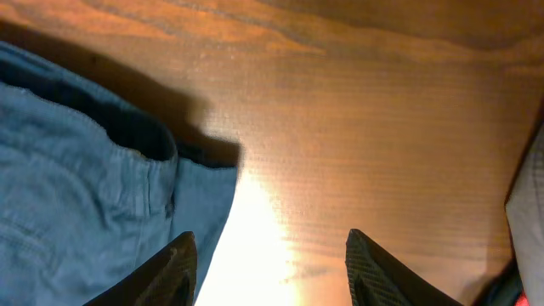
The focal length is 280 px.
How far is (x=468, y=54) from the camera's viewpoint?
0.664 feet

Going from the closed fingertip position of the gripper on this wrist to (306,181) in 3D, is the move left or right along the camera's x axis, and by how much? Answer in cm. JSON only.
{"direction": "right", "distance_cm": 3.0}

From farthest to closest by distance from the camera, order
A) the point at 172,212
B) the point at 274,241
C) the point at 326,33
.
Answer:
1. the point at 274,241
2. the point at 172,212
3. the point at 326,33

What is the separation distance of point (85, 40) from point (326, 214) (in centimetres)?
22.1

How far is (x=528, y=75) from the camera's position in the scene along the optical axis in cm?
20.9

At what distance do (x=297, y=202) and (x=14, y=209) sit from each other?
0.221 meters

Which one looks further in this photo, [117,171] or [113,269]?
[113,269]

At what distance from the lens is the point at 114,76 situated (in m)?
0.194

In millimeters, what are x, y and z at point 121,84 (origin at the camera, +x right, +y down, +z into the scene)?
(-105, -48, 196)

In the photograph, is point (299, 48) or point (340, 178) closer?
point (299, 48)

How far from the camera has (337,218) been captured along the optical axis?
0.762ft

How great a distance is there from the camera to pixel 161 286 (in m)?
0.066

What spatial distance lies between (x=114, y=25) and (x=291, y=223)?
0.645 feet

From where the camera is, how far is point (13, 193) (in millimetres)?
208

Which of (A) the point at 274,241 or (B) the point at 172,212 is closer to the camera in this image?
(B) the point at 172,212

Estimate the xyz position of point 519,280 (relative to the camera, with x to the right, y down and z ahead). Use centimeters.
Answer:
(22.3, 11.5, 24.4)

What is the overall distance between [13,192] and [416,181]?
0.317m

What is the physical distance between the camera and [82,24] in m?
0.184

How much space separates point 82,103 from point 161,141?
0.203ft

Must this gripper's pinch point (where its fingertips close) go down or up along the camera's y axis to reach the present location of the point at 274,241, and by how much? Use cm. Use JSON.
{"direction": "down", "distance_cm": 4.2}

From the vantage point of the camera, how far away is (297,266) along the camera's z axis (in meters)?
0.243

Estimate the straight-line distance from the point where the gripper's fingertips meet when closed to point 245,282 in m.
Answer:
0.172

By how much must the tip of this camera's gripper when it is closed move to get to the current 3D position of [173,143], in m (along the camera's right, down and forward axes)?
(-0.065, -0.041, 0.092)

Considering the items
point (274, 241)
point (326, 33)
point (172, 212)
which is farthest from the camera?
point (274, 241)

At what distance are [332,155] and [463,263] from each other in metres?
0.167

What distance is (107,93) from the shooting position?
7.42 inches

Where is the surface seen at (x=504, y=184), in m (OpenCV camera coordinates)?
(0.200, 0.028, 0.232)
